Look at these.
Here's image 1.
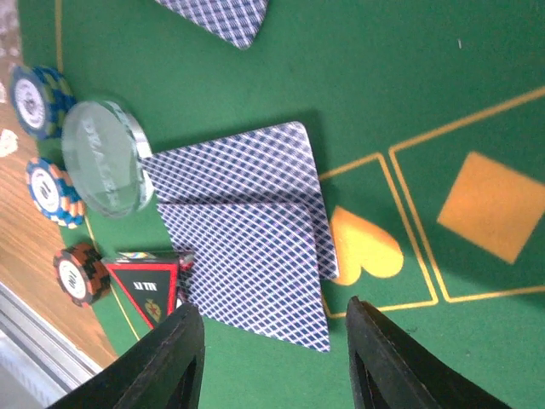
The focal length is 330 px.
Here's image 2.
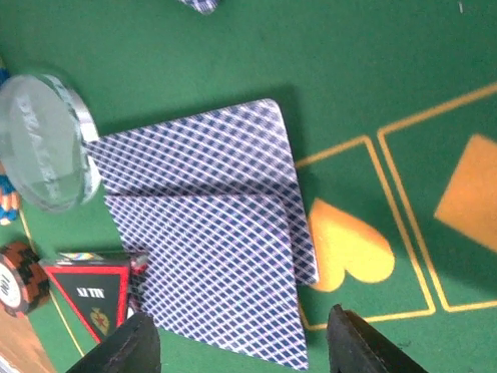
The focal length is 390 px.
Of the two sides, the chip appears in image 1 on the left.
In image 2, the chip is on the left.
